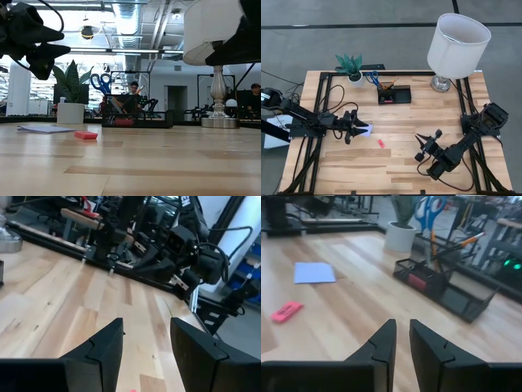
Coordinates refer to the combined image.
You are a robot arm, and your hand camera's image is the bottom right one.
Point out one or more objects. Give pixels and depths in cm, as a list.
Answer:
- organizer [445,285]: 42.3 cm

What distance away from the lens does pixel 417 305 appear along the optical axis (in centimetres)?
35.1

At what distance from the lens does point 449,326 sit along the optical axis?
0.314 metres

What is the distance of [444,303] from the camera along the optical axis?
0.365 meters

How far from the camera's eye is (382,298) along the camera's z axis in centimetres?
34.5

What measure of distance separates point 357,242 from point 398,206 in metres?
0.173

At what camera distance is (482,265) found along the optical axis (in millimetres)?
2975

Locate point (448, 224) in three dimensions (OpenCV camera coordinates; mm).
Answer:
(1130, -1381, 3513)

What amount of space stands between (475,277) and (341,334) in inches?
16.41

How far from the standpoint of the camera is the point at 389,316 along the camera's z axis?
0.305m

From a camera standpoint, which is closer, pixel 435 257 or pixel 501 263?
pixel 435 257

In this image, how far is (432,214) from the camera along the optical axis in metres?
0.424

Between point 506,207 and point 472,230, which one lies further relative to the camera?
point 472,230

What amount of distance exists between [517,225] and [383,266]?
2737 mm

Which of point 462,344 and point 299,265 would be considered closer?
point 462,344

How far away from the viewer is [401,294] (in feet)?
1.219

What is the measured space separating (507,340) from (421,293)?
180 mm

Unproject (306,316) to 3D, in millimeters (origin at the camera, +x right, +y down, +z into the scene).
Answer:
(-131, 35, 265)
